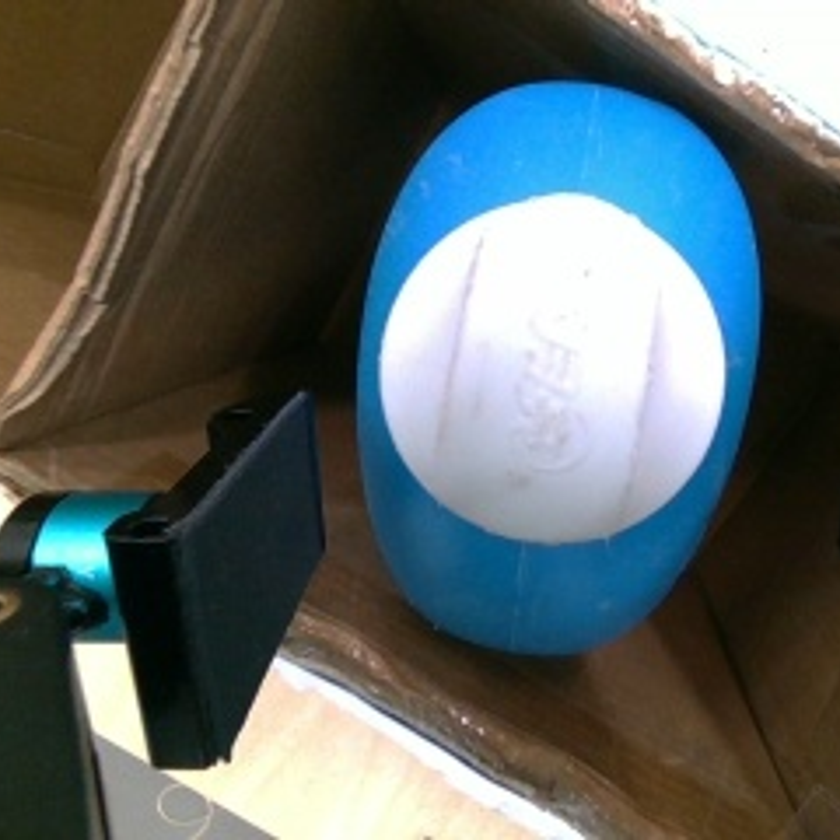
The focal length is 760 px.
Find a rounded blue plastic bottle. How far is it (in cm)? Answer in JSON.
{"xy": [558, 351], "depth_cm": 9.1}
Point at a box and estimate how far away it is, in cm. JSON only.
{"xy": [138, 281], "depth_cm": 11.0}
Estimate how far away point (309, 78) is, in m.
0.13
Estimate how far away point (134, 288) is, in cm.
11.1
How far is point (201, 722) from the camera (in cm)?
7.0
